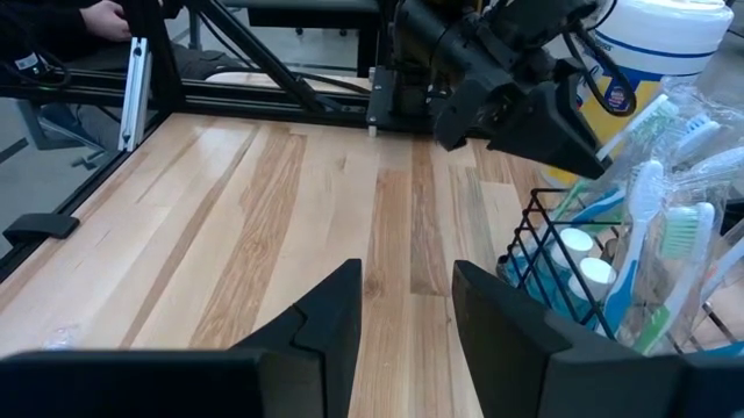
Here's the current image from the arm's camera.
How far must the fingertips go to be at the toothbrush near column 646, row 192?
Approximately 15.7 cm
